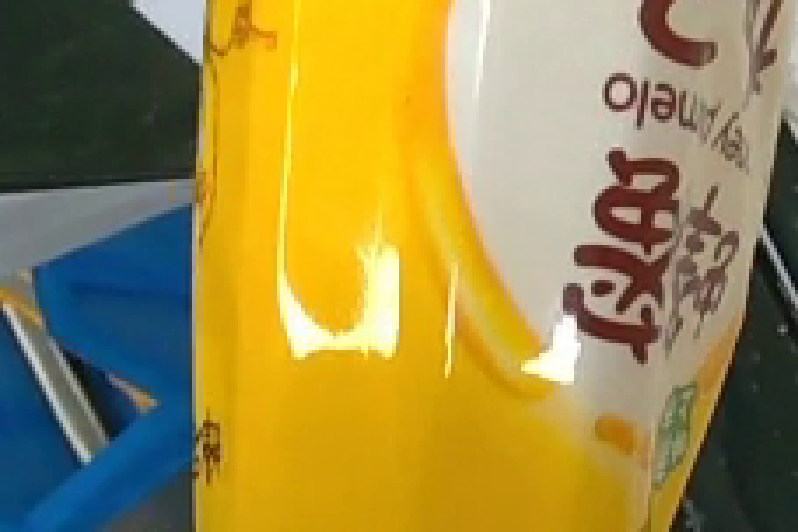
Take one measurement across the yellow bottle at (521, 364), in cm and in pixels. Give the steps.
True span ≈ 4.4 cm
Opposite edges: (196, 331), (718, 384)
Span in pixels = √((718 − 196)² + (384 − 331)²) = 525 px
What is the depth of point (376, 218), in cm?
10.5
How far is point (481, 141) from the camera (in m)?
0.103
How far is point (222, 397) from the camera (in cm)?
11.2
